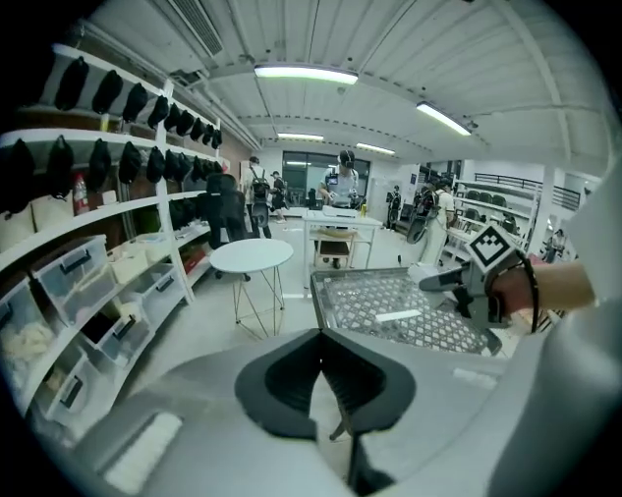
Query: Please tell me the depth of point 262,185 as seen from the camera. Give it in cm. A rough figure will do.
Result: ~233 centimeters
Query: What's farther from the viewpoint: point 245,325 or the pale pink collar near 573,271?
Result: This photo doesn't show any pale pink collar.
